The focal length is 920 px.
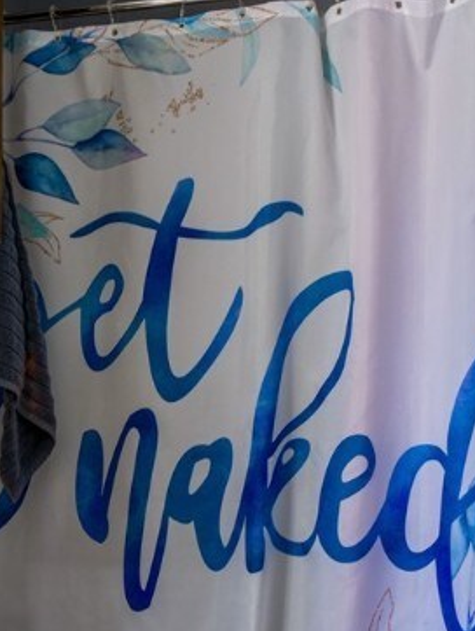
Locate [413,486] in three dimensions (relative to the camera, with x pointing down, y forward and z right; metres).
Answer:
(0.38, 2.03, 0.38)

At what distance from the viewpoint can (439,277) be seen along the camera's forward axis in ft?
6.81

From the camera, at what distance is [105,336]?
86.5 inches

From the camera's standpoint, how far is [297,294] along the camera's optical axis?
2146 mm

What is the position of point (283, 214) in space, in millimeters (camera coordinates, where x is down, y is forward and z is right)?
(-225, 2163, 101)

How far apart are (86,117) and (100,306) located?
0.45 metres

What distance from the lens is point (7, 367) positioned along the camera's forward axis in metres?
2.00

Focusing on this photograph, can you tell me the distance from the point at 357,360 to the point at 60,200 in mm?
810

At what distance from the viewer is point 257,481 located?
2082 millimetres

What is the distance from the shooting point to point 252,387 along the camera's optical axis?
6.95 feet

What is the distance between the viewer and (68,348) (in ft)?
7.23

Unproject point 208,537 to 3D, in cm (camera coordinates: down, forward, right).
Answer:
(52, 210, -7)

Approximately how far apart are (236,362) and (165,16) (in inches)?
43.7

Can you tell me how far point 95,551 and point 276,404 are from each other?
56cm

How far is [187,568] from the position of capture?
2.10 m

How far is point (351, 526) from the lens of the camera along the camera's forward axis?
204cm

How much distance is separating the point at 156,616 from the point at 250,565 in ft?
0.88

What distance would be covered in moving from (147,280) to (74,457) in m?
0.46
